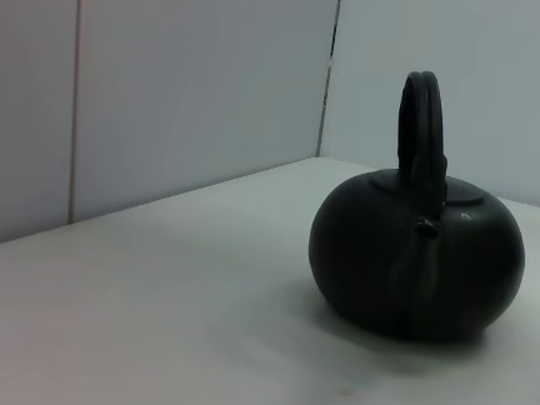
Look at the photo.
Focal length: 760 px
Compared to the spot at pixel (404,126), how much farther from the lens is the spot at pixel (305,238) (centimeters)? 15.5 centimeters.
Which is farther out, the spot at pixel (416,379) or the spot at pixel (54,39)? The spot at pixel (54,39).
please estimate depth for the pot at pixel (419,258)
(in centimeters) 41.1 centimeters.
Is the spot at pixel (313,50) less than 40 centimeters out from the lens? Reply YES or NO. NO.
